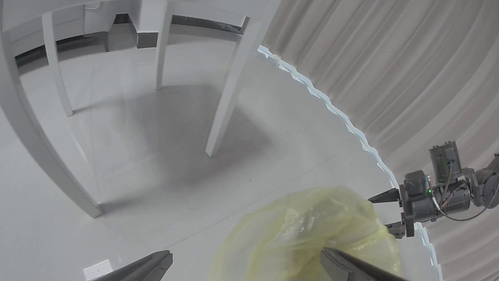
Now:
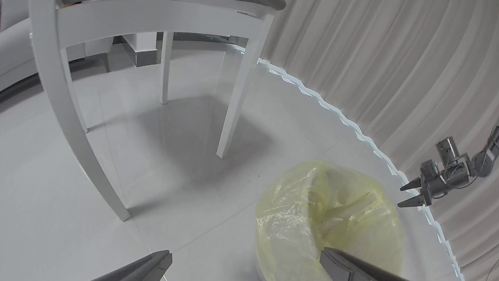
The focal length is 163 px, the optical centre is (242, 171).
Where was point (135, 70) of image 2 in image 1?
[135, 52]
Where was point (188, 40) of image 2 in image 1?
[197, 25]
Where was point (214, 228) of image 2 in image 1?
[191, 237]
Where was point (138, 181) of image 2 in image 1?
[116, 173]
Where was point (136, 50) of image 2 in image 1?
[138, 30]
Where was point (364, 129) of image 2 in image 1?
[371, 139]
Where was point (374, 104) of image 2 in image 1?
[383, 115]
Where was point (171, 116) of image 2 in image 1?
[163, 104]
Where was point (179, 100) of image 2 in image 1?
[175, 87]
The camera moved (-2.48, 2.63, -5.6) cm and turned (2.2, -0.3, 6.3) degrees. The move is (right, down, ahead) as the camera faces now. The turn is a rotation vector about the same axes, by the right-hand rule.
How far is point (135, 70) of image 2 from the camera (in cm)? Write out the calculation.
In image 1: (135, 52)
Lens distortion: too large to triangulate
Estimated depth ≈ 74.5 cm
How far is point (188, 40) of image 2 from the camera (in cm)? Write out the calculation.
In image 1: (197, 25)
Lens distortion: too large to triangulate
Estimated depth ≈ 141.7 cm
